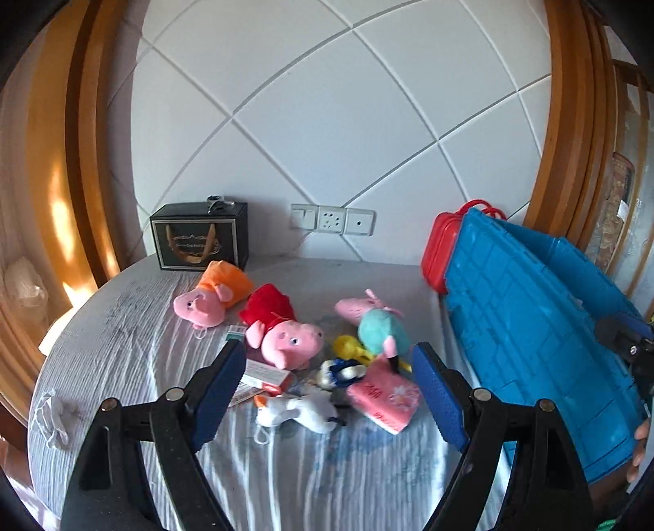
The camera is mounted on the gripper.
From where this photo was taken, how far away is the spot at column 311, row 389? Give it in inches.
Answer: around 15.7 inches
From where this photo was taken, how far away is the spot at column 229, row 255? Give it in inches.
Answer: around 25.7 inches
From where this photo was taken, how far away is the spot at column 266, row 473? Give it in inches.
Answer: around 11.1 inches
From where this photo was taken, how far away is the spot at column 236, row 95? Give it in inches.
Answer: around 20.1 inches
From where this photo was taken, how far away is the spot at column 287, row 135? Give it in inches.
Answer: around 23.4 inches
